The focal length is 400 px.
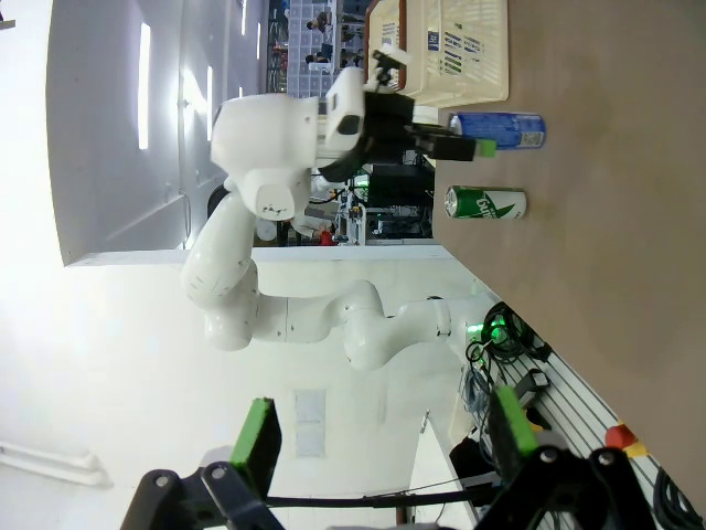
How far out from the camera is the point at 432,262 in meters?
1.90

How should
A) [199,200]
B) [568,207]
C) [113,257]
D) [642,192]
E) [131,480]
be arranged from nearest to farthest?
[642,192] < [568,207] < [113,257] < [131,480] < [199,200]

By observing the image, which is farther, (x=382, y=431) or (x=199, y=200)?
(x=199, y=200)

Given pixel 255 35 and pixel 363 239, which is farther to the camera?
pixel 255 35

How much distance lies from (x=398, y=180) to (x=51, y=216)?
2228 mm

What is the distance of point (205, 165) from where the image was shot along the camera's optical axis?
419.9 centimetres

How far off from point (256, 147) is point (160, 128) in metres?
3.19

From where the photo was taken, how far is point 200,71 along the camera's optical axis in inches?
144.92

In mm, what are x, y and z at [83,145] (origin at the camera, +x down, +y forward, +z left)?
(-736, 1829, 1576)

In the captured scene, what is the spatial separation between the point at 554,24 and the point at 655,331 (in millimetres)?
434

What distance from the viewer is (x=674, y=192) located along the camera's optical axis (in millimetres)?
300

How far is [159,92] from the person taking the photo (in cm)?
286.8

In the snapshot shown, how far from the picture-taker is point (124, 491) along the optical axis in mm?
2212

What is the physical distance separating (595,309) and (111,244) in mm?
2609

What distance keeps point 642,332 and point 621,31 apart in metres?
0.34

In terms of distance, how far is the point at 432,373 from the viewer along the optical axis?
84.69 inches

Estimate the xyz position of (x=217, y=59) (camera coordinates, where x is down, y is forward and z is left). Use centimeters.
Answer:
(-258.7, 414.5, 169.4)

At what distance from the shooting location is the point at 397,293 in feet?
6.28

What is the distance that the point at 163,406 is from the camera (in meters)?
1.99

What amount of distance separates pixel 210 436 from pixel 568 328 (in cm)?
215.8

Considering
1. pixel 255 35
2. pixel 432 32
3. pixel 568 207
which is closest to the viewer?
pixel 568 207

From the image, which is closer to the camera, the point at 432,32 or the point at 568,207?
the point at 568,207

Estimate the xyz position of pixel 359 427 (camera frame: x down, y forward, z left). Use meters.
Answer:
(0.892, 2.206, -0.004)
